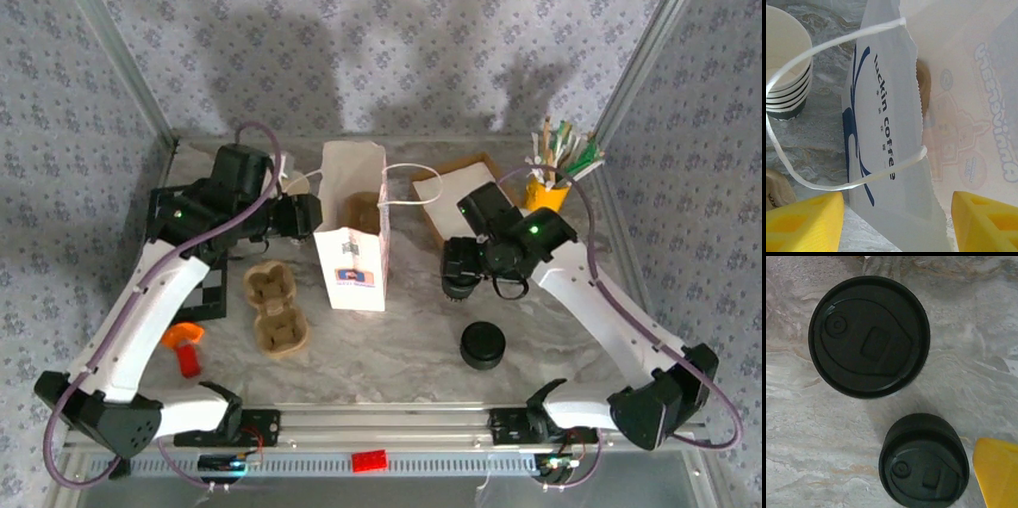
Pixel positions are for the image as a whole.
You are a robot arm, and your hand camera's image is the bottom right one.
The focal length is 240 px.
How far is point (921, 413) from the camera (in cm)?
27.9
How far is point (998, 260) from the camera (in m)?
0.25
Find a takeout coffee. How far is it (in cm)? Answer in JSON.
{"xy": [868, 336], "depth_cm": 16.0}
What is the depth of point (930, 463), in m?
0.23
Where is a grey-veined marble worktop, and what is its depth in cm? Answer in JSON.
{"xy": [996, 325], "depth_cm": 26.0}
